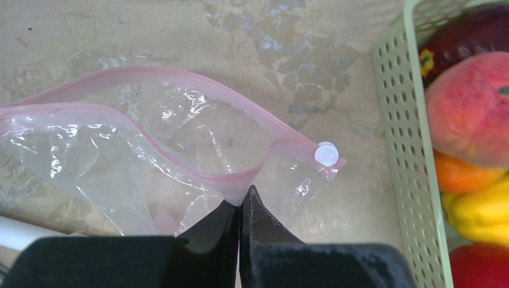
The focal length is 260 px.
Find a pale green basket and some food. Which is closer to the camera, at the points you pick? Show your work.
Pale green basket: pixel (427, 14), depth ≈ 20.5 cm
Food: pixel (467, 99), depth ≈ 16.1 cm
Compare the depths: 16.1 < 20.5
Answer: food
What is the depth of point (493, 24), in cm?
19.1
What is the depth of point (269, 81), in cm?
26.3
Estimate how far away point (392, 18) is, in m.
0.255
